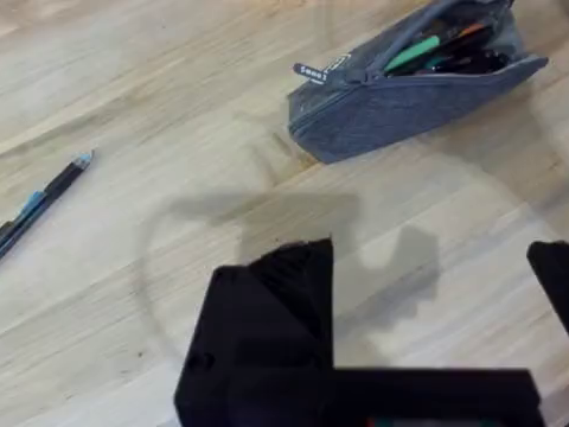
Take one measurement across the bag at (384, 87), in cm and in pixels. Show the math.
True size ≈ 23.7 cm
Opposite edges: (289, 131), (514, 28)
Size in pixels = √((514 − 289)² + (131 − 28)²) = 247 px
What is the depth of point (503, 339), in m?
0.437
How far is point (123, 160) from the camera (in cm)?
38.9
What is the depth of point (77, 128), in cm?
38.4
